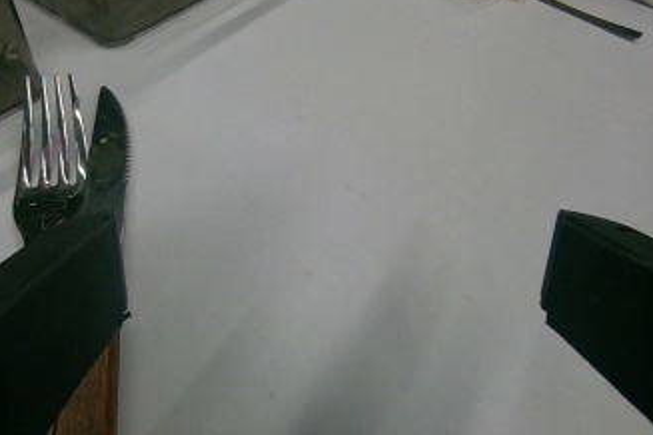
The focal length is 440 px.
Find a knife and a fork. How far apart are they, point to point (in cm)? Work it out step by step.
Knife: at (88, 414), depth: about 10.3 cm
Fork: at (50, 186), depth: about 15.6 cm
Offset across the image: about 6.8 cm
Depth offset = 15.6 - 10.3 = 5.3 cm
Distance = sqrt(offset across the image^2 + depth offset^2) = sqrt(6.8^2 + 5.3^2) = 8.6 cm
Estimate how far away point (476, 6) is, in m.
0.28
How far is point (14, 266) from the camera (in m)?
0.06
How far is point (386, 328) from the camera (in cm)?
14.4
